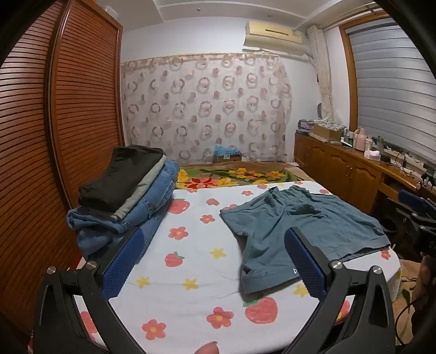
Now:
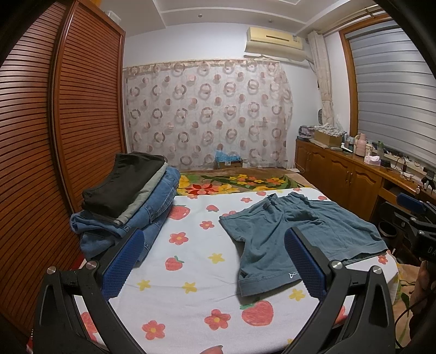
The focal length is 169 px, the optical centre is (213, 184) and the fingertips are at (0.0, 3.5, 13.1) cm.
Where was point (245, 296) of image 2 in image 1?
[249, 292]
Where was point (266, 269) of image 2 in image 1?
[270, 264]
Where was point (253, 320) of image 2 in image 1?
[257, 317]
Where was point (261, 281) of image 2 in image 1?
[265, 277]
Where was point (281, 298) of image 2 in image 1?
[285, 294]
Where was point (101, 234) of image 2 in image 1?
[98, 230]
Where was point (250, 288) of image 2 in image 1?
[253, 285]
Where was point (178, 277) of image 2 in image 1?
[178, 273]
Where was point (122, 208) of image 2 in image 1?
[120, 202]
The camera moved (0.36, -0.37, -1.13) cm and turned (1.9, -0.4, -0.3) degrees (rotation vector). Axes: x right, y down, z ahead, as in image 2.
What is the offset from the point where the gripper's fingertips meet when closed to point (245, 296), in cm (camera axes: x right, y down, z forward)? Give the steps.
Same point in image 1: (249, 292)
Lens distortion: too large to triangulate
Estimated depth ≈ 20.7 cm
Right of the camera ≈ 4.8 cm
Down from the camera ≈ 16.6 cm
From the fingertips = (right, down, depth) - fingertips = (4.8, 16.6, 20.7) - (0.0, 3.5, 13.1) = (4.8, 13.1, 7.6) cm
Is that point where the fingertips would close? no
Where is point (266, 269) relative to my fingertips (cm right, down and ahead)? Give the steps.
Same point in image 1: (270, 264)
Lens distortion: too large to triangulate
Estimated depth ≈ 25.7 cm
Right of the camera ≈ 9.3 cm
Down from the camera ≈ 14.9 cm
From the fingertips = (right, down, depth) - fingertips = (9.3, 14.9, 25.7) - (0.0, 3.5, 13.1) = (9.3, 11.4, 12.6) cm
Is that point where the fingertips would close? no
